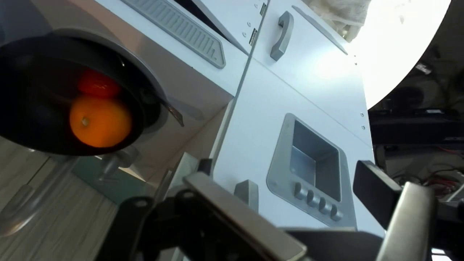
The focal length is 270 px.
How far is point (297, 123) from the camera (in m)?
0.347
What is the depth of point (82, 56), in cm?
25.5
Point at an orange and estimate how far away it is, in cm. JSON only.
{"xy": [100, 120], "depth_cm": 31.8}
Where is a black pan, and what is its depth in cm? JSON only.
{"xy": [31, 111], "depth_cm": 32.7}
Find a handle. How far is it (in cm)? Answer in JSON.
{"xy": [285, 20], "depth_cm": 42.7}
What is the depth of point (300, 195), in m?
0.271
